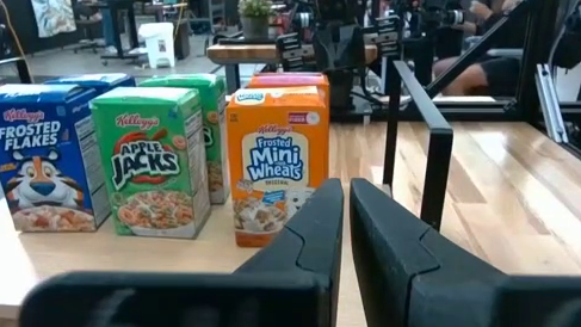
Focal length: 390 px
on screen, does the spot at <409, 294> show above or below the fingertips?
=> below
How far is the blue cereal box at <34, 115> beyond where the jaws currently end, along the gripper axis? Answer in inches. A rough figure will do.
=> roughly 8 inches
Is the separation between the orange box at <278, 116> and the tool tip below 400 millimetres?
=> yep
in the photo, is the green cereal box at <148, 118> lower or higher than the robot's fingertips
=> higher
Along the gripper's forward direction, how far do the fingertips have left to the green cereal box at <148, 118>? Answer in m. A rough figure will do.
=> roughly 0.19 metres
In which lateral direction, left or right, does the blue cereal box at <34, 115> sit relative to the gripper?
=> left
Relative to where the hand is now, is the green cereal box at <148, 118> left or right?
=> left
